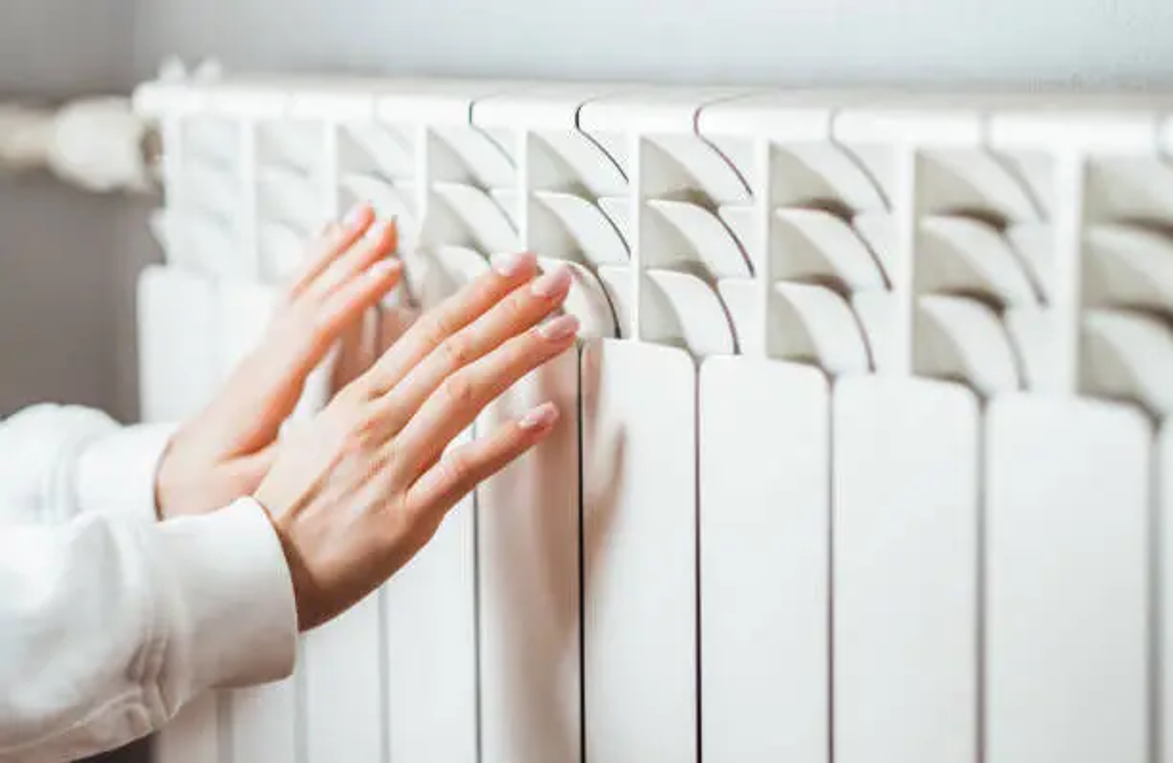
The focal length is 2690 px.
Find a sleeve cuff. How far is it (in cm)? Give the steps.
Pixel: (225, 602)
Edge pixels: (221, 687), (230, 505)
Size in the image = √((230 - 221)² + (687 - 505)²) = 182 px
Actual size ≈ 8.0 cm
Distance = focal length · actual size / size in the image = 2690 · 8.0 / 182 = 118.2 cm
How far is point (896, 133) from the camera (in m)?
1.032
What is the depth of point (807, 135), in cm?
106.3
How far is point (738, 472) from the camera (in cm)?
111.2
